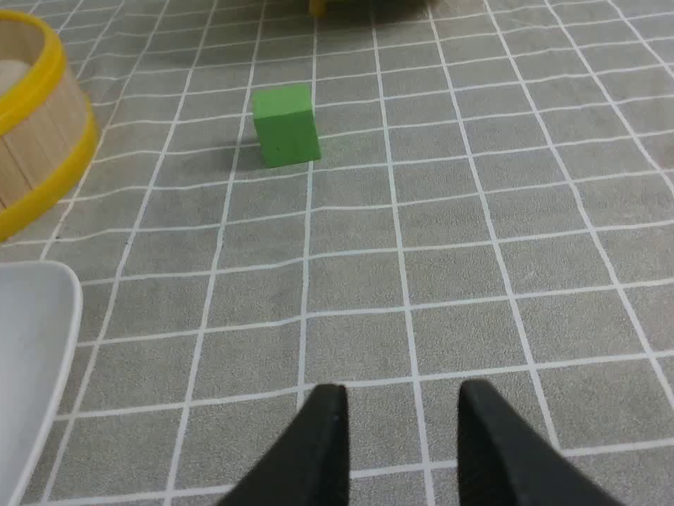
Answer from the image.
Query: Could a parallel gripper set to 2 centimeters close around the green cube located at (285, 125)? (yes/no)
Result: No.
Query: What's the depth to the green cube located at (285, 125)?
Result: Roughly 0.385 meters from the viewpoint.
